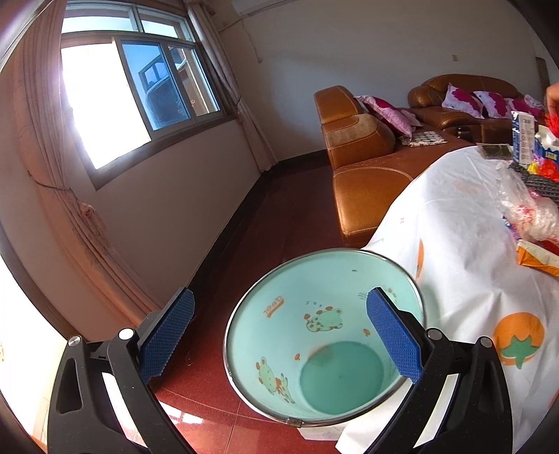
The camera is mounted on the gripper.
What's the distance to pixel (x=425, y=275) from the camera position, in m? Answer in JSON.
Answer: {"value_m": 0.224}
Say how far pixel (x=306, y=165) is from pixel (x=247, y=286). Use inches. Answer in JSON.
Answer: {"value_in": 76.1}
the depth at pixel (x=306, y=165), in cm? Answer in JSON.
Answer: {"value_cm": 267.6}
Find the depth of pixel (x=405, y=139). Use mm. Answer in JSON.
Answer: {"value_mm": 1205}
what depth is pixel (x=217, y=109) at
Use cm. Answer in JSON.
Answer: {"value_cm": 206.0}
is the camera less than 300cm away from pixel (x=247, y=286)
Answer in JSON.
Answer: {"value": true}
